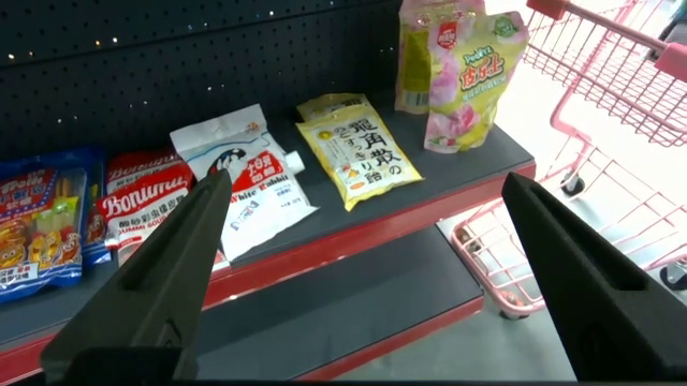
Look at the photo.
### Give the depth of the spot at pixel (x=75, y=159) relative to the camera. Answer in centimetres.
Estimated at 52.9 cm.

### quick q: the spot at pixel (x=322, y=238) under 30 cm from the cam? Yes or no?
No

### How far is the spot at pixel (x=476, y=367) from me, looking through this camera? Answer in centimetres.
The camera is 84.0 cm from the spot at pixel (x=476, y=367).

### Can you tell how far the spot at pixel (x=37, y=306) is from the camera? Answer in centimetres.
41.0 cm.

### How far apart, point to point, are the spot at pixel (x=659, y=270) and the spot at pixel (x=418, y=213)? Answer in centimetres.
Somewhere around 98.4 cm.

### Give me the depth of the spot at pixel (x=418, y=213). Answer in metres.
It's 0.522 m away.

